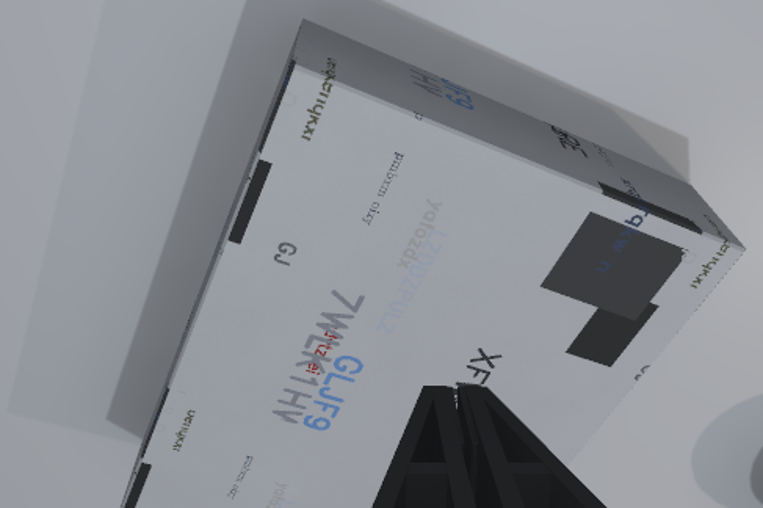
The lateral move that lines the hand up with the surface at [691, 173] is 85 millimeters to the right.
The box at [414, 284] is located 90 millimeters from the end effector's fingertips.
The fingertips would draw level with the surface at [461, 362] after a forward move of 99 millimeters.
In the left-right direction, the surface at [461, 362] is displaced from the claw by 13 millimeters to the right.
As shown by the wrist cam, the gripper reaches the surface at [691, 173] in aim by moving up.
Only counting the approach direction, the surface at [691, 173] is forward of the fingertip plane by 123 millimeters.
